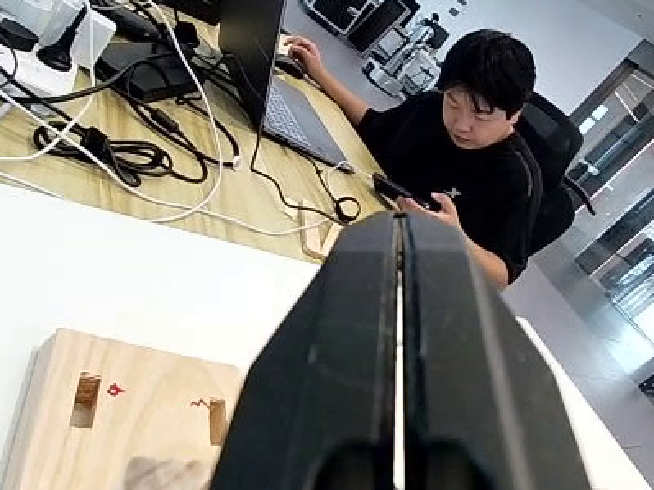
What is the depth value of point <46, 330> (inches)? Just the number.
15.0
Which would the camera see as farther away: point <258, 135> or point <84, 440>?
point <258, 135>
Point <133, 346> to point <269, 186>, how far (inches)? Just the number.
16.9
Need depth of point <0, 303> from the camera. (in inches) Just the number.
14.8
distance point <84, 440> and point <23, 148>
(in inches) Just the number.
12.3
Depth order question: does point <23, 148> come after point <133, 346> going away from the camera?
yes
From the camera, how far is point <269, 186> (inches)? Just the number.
30.3
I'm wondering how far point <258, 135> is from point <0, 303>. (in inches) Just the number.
21.5
